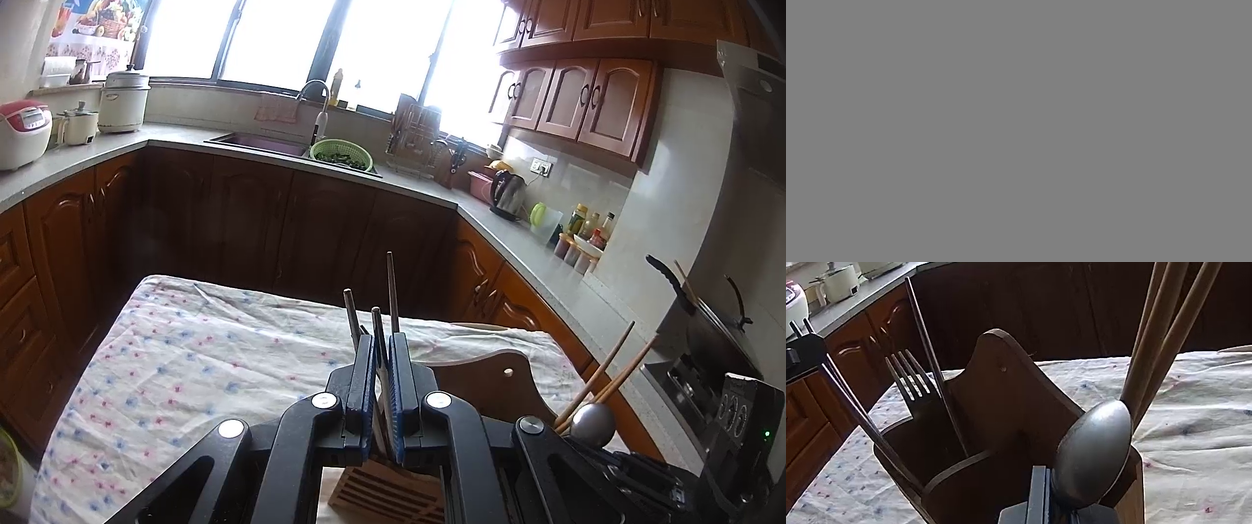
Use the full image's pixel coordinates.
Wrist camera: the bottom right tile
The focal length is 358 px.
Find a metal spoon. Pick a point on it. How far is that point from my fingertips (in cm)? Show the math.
Where the fingertips would meet: pixel (1051, 482), depth ~ 12.9 cm
Metal spoon: pixel (1092, 453), depth ~ 9.8 cm
Ahead = object depth - fingertip depth = 9.8 - 12.9 = -3.1 cm
Right of the fingertips ~ 1.1 cm
Down from the fingertips ~ -1.7 cm
Total distance = sqrt(ahead**2 + right**2 + down**2) = sqrt((-3.1)**2 + 1.1**2 + (-1.7)**2) = 3.7 cm
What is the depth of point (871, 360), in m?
1.197
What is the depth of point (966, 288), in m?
1.410
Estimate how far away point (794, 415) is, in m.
0.881
